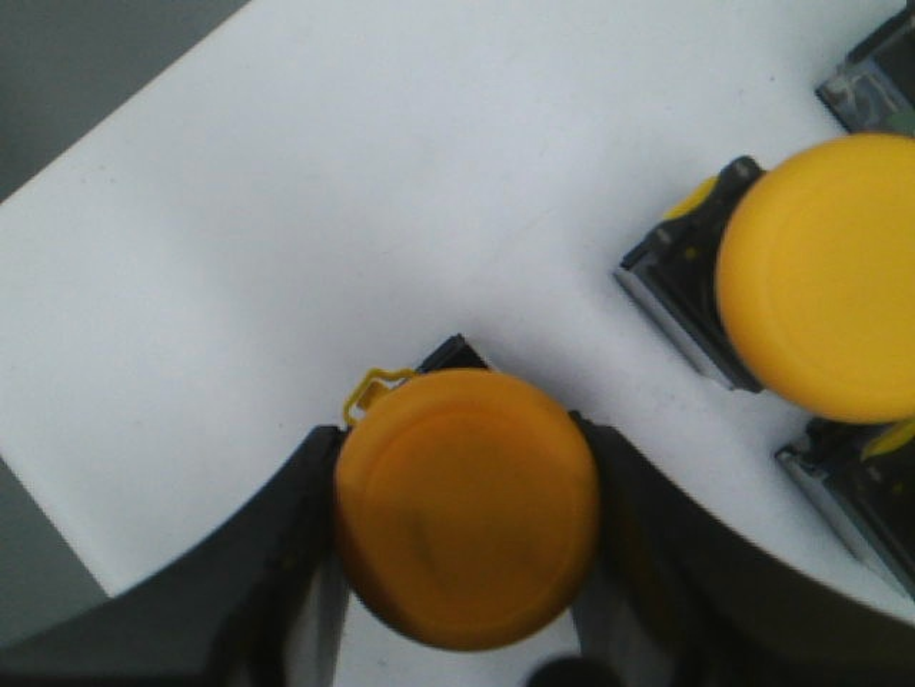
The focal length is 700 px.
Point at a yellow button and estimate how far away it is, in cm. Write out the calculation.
Pixel: (468, 475)
Opposite edges: (467, 369), (467, 649)
Apparent size = 649 - 369 = 280 px
Real size: about 3.9 cm
Distance from the camera = focal length * real size / apparent size = 700 * 3.9 / 280 = 9.8 cm
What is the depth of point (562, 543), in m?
0.098
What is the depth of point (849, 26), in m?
0.165
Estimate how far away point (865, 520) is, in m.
0.134
